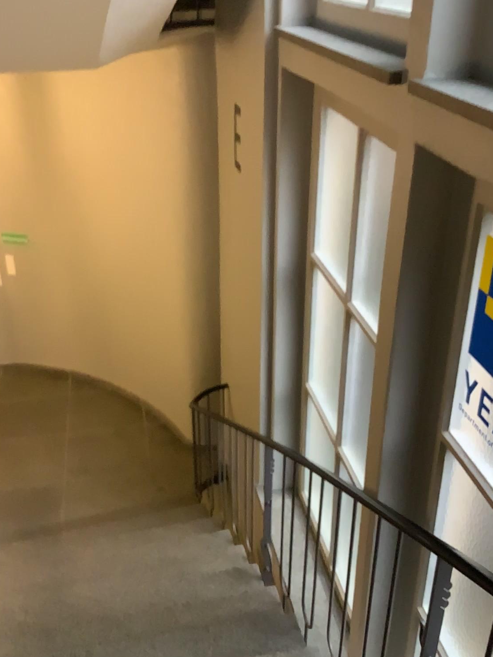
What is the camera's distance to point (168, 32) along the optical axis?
4094mm

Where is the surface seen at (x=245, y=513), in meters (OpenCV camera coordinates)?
(-0.01, 1.12, 4.32)

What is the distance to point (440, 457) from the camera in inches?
99.1

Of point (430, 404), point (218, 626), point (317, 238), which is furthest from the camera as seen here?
point (317, 238)

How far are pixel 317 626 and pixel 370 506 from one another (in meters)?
1.34

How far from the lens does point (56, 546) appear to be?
4741mm

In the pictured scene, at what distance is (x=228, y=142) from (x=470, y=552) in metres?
2.87

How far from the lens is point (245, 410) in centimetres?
497

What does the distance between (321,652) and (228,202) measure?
2736 mm

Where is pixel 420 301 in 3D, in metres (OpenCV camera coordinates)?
(0.57, -0.09, 2.32)

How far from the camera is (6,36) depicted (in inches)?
136

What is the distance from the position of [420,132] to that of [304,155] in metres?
1.69

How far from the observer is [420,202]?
2.20 metres

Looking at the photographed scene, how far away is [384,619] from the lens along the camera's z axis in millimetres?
2989

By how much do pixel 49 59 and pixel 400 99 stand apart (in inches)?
94.9

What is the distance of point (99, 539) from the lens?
190 inches

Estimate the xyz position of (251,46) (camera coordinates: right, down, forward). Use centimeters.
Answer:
(3, -152, 382)

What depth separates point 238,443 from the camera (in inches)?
174

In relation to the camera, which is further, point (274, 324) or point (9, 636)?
point (274, 324)

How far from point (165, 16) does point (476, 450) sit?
9.29 ft

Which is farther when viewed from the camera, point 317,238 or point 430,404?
point 317,238

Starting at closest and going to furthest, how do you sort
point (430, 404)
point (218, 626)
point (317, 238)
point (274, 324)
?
point (430, 404) < point (218, 626) < point (317, 238) < point (274, 324)

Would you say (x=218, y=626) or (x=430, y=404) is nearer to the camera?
(x=430, y=404)
